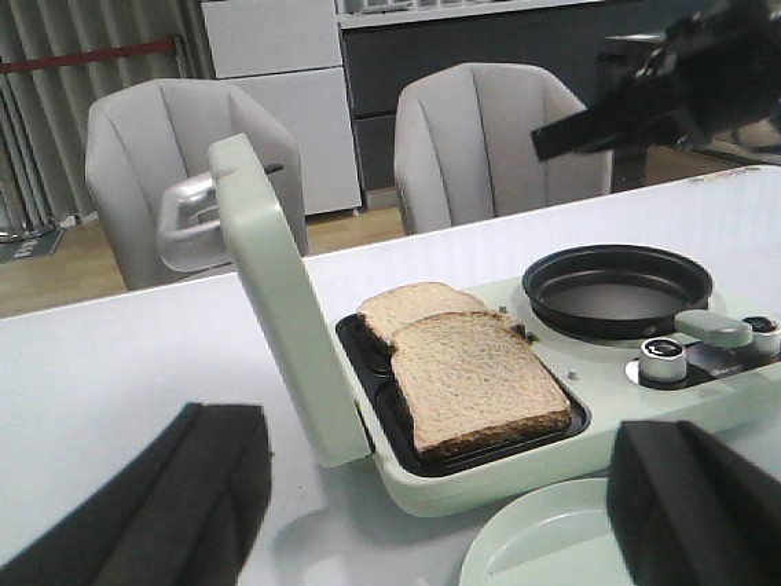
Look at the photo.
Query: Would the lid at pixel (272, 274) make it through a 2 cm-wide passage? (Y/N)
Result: N.
